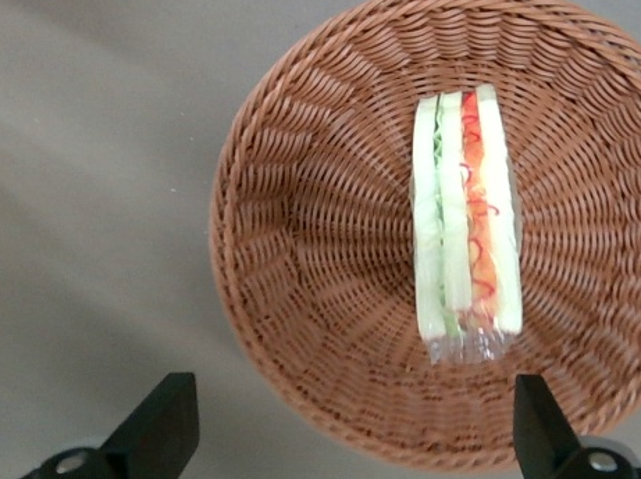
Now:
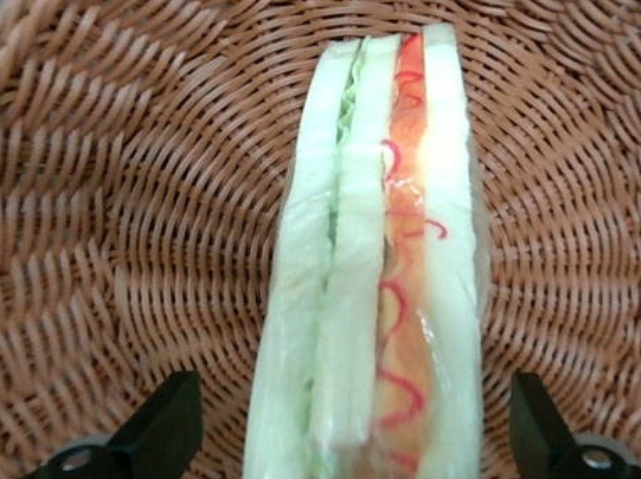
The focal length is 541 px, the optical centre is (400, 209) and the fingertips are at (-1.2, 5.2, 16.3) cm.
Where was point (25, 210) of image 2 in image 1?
[255, 212]
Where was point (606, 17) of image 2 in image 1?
[585, 71]
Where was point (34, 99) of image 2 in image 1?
[259, 151]
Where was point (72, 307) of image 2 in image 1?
[278, 266]
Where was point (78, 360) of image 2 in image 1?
[284, 296]
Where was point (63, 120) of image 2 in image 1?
[271, 159]
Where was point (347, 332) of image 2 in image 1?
[457, 264]
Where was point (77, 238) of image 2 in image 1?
[277, 225]
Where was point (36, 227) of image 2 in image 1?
[260, 221]
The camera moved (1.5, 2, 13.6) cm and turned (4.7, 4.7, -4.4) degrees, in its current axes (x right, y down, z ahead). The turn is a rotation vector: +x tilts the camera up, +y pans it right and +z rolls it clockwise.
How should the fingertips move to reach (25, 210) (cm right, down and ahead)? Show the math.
Match in image 1: (255, 212)
Lens distortion: small
With the camera's turn undone = (255, 212) rotated by (-4.7, -4.7, 4.4) degrees = (204, 244)
Disparity in x = 204 − 25 = 179 px
Pixels from centre = 204 − 400 = -196 px
Depth = (focal length × move right − pixels from centre × move ahead) / disparity = (541 × 1.5 − (-196) × 13.6) / 179 = (811.5 − (-2665.6)) / 179 = 3477.1 / 179 = 19.4 cm
Right of the camera ≈ -13.6 cm
Down from the camera ≈ 0.0 cm
From the fingertips = (right, down, depth) − fingertips = (-13.6, 0.0, 19.4) − (-1.2, 5.2, 16.3) = (-12.4, -5.2, 3.1) cm
Between the fingers? no
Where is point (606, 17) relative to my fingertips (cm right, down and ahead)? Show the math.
Match in image 1: (585, 71)
Lens distortion: small
With the camera's turn undone = (585, 71) rotated by (-4.7, -4.7, 4.4) degrees = (542, 132)
Disparity in y = 132 − 17 = 115 px
Pixels from centre = 132 − 209 = -77 px
Depth = (focal length × move down − pixels from centre × move ahead) / disparity = (541 × 2 − (-77) × 13.6) / 115 = (1082 − (-1047.2)) / 115 = 2129.2 / 115 = 18.5 cm
Right of the camera = (x − centre x) × depth / focal length = (606 − 400) × 18.5 / 541 = 7.0 cm
Down from the camera = (y − centre y) × depth / focal length = (17 − 209) × 18.5 / 541 = -6.6 cm
From the fingertips = (right, down, depth) − fingertips = (7.0, -6.6, 18.5) − (-1.2, 5.2, 16.3) = (8.2, -11.8, 2.2) cm
Between the fingers? no
